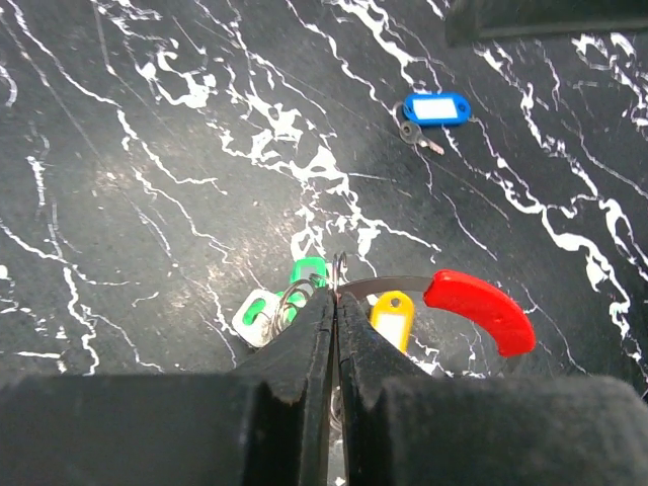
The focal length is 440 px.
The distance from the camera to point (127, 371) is 21.5 centimetres.
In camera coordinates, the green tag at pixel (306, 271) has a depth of 24.3 centimetres.
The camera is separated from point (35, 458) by 3.0 centimetres.
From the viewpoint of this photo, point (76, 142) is 23.6 centimetres away.
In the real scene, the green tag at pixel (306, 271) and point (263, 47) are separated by 14.3 centimetres, point to point.
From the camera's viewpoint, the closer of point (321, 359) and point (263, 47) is point (321, 359).
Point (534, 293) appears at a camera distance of 27.2 centimetres.
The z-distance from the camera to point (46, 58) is 24.3 centimetres.
